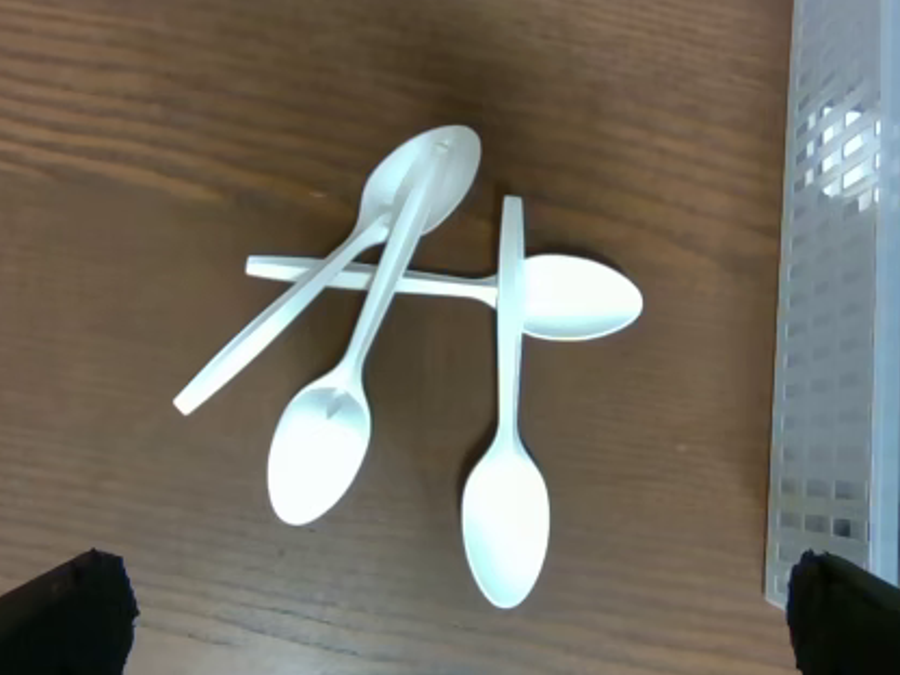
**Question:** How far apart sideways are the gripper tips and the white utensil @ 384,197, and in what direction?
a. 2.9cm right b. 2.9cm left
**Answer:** b

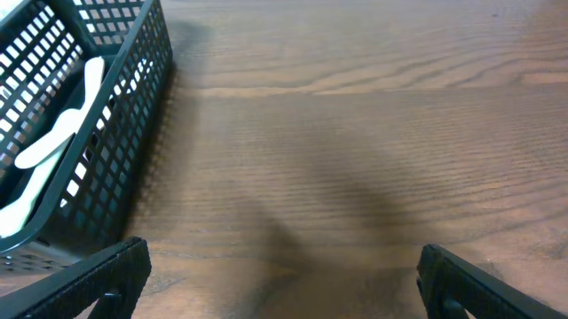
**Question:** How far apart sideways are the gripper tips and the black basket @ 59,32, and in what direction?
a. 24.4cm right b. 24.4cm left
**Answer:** b

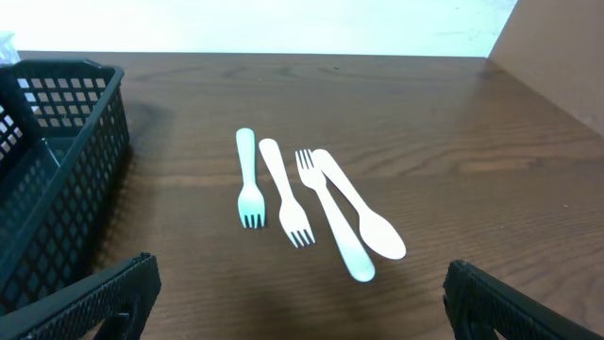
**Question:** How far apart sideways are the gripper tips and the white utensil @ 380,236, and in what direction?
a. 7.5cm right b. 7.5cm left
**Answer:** a

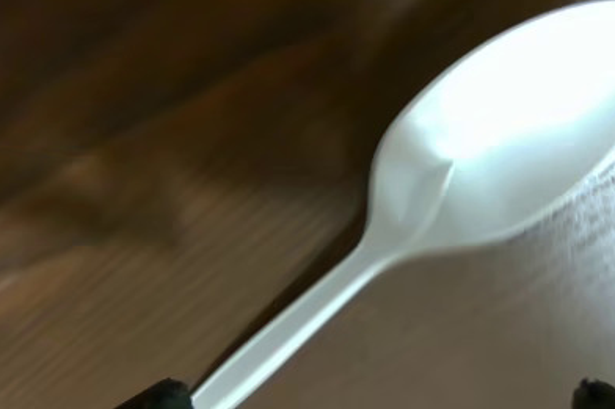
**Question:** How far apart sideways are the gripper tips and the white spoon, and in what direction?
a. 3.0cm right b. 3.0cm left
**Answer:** a

